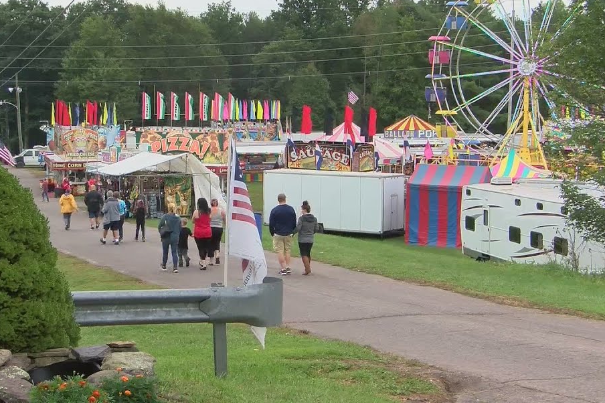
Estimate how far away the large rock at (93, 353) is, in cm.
552.0
